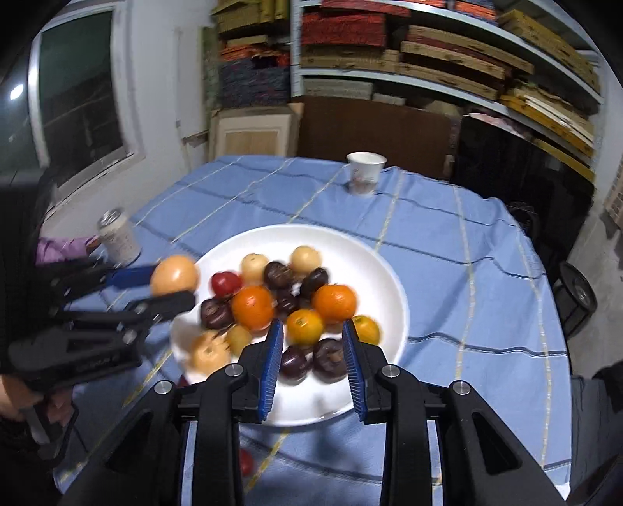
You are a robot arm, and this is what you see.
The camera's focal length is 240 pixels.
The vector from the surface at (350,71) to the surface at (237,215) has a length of 112 centimetres.
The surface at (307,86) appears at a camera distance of 110 centimetres.
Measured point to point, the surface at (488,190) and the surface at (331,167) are 93 centimetres apart.
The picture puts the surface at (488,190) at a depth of 95 centimetres.
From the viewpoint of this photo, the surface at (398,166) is 116 centimetres away.
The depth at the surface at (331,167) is 60 centimetres.
